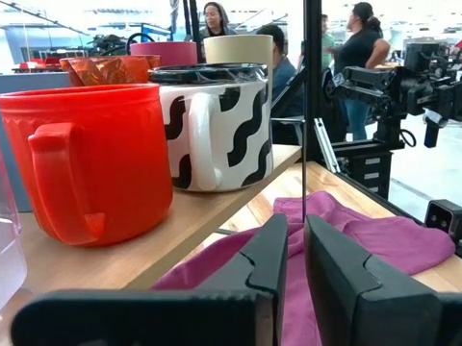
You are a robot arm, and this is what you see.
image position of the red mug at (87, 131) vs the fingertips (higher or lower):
higher
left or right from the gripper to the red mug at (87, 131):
left
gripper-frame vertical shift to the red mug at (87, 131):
up by 2.4 cm
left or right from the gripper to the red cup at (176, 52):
left
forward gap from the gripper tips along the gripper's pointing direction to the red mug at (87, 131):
5.4 cm
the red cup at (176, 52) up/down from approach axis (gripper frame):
up by 6.7 cm
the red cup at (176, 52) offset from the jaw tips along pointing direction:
27.6 cm
